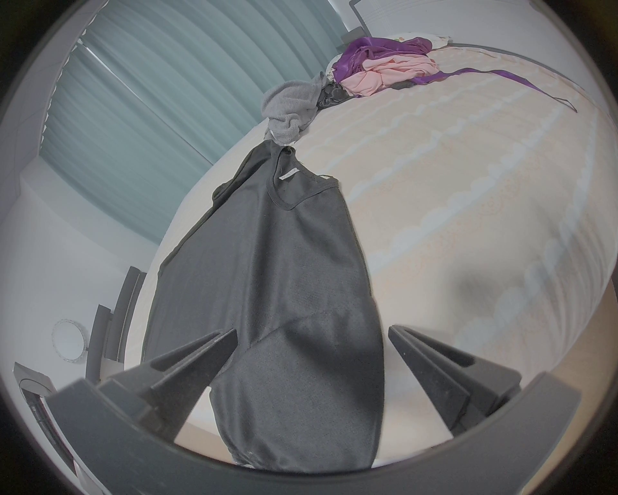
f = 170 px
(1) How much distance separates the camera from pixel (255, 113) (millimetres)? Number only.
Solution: 1165
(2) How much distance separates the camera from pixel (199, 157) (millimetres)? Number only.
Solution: 1315
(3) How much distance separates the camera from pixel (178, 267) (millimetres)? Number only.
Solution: 364
